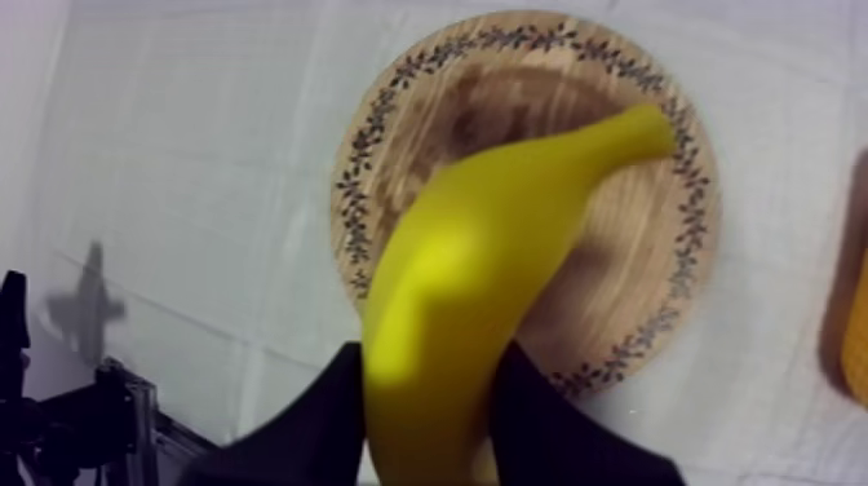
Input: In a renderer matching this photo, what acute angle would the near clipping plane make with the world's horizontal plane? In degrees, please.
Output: Approx. 16 deg
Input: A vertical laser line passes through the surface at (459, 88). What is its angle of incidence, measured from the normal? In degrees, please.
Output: Approx. 7 deg
